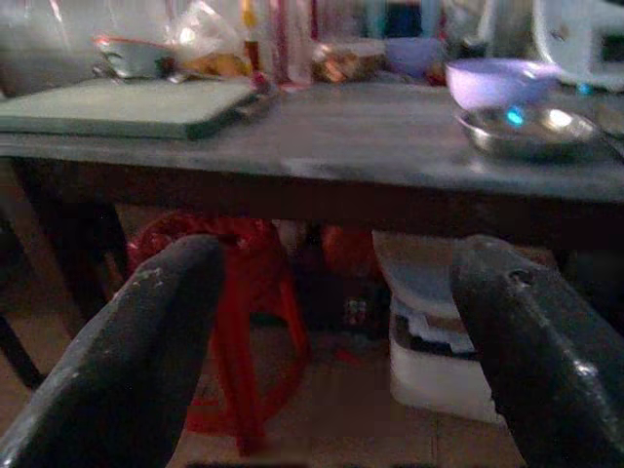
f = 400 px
more distant of point [440, 27] / point [593, 70] = Point [440, 27].
point [241, 327] depth value = 68.8 centimeters.
point [240, 184] / point [241, 327] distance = 34.3 centimeters.
Euclidean point [593, 70]–point [440, 27] = 33.5 centimeters.
farther-by point [296, 110] vs point [155, 341] = 52.4 centimeters.
